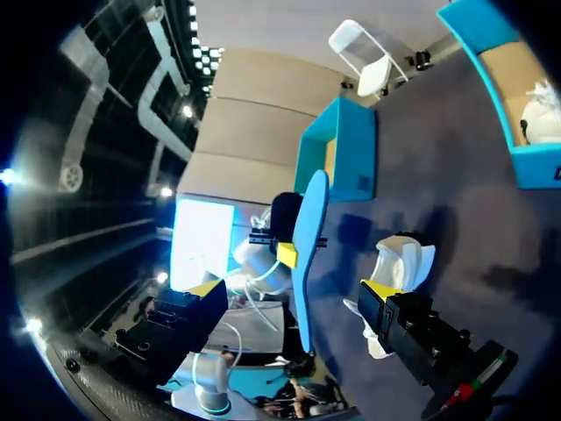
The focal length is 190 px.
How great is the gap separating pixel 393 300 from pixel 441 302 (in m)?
0.310

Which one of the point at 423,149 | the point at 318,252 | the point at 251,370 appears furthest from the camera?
the point at 251,370

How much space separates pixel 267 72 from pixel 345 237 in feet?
8.242

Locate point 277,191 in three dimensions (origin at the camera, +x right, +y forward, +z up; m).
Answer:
(-0.187, 2.184, 0.287)

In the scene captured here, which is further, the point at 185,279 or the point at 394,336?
the point at 185,279

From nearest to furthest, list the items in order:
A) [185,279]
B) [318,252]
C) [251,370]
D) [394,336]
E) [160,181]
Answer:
[394,336] → [318,252] → [185,279] → [251,370] → [160,181]

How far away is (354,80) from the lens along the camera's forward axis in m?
2.043

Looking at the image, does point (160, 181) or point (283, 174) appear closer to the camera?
point (283, 174)

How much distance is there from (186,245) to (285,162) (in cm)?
161.2

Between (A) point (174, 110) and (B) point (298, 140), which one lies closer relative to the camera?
(B) point (298, 140)

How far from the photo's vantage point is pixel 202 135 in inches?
80.85

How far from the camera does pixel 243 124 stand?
2.166 metres

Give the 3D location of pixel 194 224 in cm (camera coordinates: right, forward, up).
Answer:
(-103.9, 174.4, -8.8)

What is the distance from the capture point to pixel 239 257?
0.470 m

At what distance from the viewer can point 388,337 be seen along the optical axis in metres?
0.067

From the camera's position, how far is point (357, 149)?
480 millimetres

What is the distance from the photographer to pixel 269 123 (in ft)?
7.393

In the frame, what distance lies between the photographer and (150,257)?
4.483 metres

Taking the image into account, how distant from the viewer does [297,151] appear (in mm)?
2423

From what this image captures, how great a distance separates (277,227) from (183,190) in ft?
6.194

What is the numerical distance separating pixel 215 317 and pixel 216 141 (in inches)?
97.03

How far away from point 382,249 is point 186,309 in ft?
1.019

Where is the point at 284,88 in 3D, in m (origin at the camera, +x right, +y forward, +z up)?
(-0.121, 2.119, 1.766)
